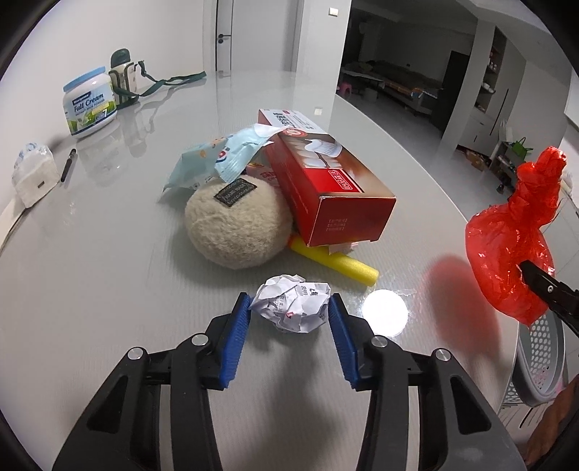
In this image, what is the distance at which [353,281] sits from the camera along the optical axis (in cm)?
15.3

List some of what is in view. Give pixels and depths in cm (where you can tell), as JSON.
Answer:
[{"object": "pen", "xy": [68, 165]}, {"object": "crumpled paper ball", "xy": [294, 302], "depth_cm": 11.2}, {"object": "pale blue wrapper", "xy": [220, 157], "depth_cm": 13.3}, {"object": "tissue pack", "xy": [34, 172]}, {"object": "milk powder tub", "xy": [90, 103]}, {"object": "fluffy cream ball", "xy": [235, 228], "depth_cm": 12.8}]

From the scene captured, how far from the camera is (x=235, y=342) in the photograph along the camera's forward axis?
8.3 cm

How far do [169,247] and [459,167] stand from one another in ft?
10.335

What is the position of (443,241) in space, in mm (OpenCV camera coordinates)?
(157, -1, 189)

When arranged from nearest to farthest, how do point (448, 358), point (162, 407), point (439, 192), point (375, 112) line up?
point (448, 358), point (162, 407), point (439, 192), point (375, 112)

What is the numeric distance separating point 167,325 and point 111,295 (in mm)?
58

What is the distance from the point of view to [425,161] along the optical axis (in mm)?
1967

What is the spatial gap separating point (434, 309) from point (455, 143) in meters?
3.675

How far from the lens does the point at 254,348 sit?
0.389 ft

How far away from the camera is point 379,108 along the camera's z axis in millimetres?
3067

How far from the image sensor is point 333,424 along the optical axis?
92mm

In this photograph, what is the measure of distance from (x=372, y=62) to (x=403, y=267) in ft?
24.047

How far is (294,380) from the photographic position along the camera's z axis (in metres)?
0.109

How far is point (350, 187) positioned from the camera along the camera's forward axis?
0.390 ft

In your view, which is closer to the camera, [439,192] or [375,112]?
[439,192]

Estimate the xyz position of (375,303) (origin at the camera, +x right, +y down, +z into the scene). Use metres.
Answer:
(0.060, 0.043, 0.143)

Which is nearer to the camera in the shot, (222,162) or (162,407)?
(162,407)
